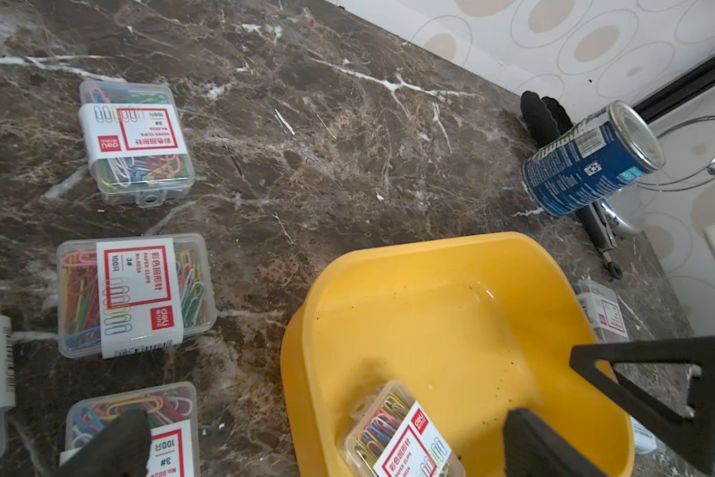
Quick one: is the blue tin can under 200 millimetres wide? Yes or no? yes
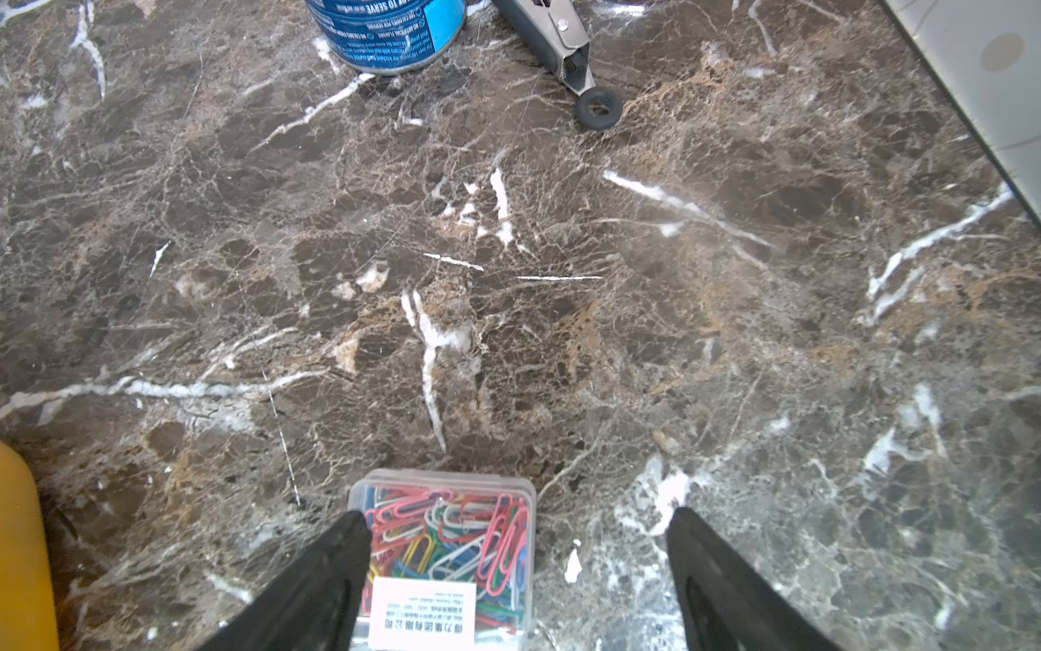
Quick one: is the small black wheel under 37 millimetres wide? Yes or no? yes
